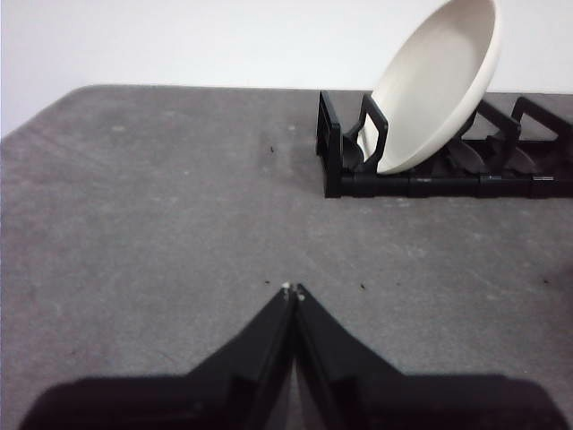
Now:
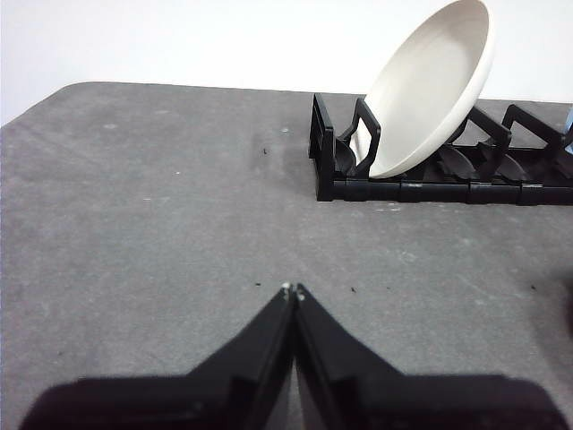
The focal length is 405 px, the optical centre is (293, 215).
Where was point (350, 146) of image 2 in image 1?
[357, 142]
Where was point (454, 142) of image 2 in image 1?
[463, 136]
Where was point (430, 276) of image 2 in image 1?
[440, 271]
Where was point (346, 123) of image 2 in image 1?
[352, 119]
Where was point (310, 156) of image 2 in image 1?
[317, 153]
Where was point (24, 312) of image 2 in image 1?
[37, 313]
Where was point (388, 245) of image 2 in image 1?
[397, 240]
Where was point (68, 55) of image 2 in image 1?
[76, 58]
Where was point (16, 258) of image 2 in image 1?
[28, 260]
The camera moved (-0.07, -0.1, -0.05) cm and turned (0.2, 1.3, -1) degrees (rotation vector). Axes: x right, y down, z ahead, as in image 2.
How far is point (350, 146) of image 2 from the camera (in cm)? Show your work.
Match in image 1: (357, 142)
Lens distortion: small
Corrected for the turn = (357, 142) rotated by (-0.2, -1.3, 1) degrees = (349, 145)
Parallax in x = 349 - 350 = -1 px, too small to triangulate
Depth by eye: about 49.7 cm
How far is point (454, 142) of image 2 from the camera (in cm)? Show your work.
Match in image 1: (463, 136)
Lens distortion: small
Corrected for the turn = (463, 136) rotated by (-0.2, -1.3, 1) degrees = (454, 141)
Parallax in y = 141 - 142 = -1 px, too small to triangulate
Depth by eye: about 56.7 cm
